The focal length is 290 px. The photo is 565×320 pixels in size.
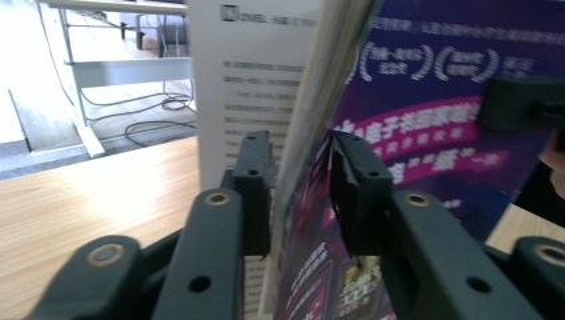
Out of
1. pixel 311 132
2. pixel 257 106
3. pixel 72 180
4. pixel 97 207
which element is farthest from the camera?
pixel 72 180

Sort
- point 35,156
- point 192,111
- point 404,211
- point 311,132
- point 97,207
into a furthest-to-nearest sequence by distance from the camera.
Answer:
1. point 192,111
2. point 35,156
3. point 97,207
4. point 311,132
5. point 404,211

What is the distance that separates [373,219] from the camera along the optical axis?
7.8 cm

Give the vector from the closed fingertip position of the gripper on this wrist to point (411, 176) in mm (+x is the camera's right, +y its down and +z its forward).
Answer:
(56, 2, 36)

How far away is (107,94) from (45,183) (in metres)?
1.867

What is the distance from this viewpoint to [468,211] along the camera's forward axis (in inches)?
6.83

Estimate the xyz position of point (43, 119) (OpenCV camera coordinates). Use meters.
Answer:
(-1.329, -0.224, 1.598)

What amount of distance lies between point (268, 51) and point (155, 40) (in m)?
2.959

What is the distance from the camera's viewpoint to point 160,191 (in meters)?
0.374

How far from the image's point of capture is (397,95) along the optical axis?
0.124 meters

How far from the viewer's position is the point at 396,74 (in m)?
0.119

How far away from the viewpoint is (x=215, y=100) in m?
0.140

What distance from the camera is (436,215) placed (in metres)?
0.066

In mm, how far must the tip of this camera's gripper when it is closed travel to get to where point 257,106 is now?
50

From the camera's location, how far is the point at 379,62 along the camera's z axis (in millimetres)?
113

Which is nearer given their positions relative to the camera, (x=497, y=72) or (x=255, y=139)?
(x=255, y=139)

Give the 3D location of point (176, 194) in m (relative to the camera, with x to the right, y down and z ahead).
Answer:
(-0.135, 0.045, 0.373)

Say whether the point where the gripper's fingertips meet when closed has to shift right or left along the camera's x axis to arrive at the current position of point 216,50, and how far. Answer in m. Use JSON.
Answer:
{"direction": "left", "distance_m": 0.040}

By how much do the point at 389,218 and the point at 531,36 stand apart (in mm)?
113

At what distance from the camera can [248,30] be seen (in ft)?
0.415

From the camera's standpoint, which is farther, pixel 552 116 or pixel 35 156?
pixel 35 156

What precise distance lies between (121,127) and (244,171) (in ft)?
6.067

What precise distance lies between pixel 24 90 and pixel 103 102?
0.524 meters

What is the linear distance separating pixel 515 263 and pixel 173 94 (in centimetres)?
227.5

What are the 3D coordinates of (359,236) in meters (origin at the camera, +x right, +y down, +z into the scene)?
(0.022, 0.022, 0.080)

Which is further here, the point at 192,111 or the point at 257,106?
the point at 192,111

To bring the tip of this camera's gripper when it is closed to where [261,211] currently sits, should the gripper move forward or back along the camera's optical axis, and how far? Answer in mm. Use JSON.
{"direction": "back", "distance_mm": 31}
